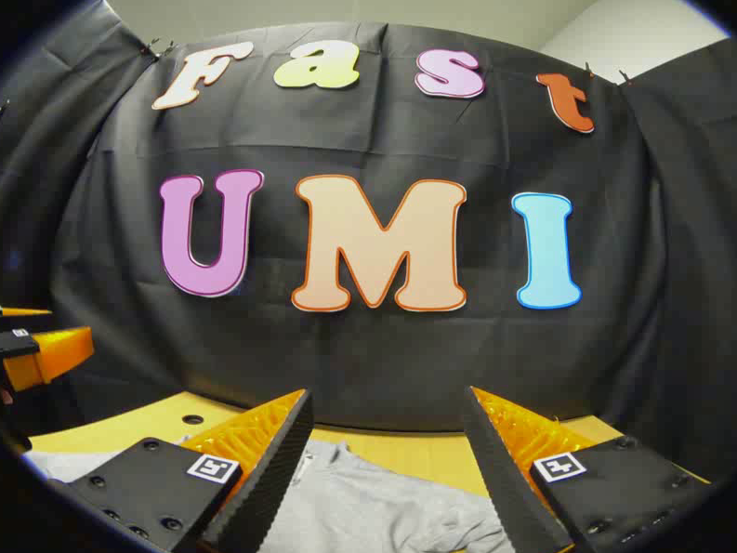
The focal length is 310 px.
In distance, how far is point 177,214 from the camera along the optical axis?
60.2 centimetres

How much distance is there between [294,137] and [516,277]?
0.62 meters

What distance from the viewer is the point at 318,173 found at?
0.61m

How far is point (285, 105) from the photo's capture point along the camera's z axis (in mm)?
620

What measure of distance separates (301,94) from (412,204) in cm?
45.4

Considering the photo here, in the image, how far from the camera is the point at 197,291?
61.7 cm

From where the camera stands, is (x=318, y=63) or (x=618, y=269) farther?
(x=318, y=63)

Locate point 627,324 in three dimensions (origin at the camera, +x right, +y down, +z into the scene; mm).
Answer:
(651, 150, 530)

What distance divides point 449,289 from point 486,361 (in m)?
0.19

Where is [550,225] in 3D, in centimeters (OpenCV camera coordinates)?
(42.0, -13.2, 58.6)

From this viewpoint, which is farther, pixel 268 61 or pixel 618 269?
pixel 268 61

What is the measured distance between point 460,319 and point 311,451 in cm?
42.8

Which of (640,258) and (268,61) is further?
(268,61)

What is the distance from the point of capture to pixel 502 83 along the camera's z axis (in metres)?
0.64

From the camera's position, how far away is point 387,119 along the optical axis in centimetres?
62.6

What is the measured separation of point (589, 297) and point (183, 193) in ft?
3.33

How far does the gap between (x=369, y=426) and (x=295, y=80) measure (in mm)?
1006

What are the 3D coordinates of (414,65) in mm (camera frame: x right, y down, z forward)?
(121, -692, 647)

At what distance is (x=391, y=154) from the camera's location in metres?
0.61

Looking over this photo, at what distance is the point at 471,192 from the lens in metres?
0.61

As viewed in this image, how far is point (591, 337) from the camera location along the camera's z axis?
0.54 metres
